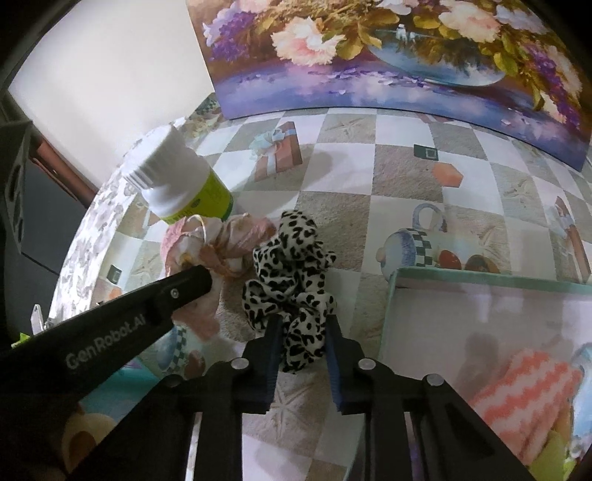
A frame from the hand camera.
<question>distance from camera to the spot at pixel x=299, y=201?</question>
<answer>approx. 19 centimetres</answer>
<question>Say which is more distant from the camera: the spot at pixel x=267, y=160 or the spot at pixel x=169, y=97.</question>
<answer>the spot at pixel x=169, y=97</answer>
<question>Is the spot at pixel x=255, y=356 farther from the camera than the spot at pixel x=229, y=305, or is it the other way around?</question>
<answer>the spot at pixel x=229, y=305</answer>
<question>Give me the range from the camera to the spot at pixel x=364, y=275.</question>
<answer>approx. 15 centimetres</answer>
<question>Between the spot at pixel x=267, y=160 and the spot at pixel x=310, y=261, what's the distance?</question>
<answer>approx. 15 centimetres</answer>
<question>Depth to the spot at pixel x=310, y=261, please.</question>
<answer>approx. 13 centimetres</answer>
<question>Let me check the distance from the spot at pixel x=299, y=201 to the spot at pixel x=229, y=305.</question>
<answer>approx. 10 centimetres</answer>
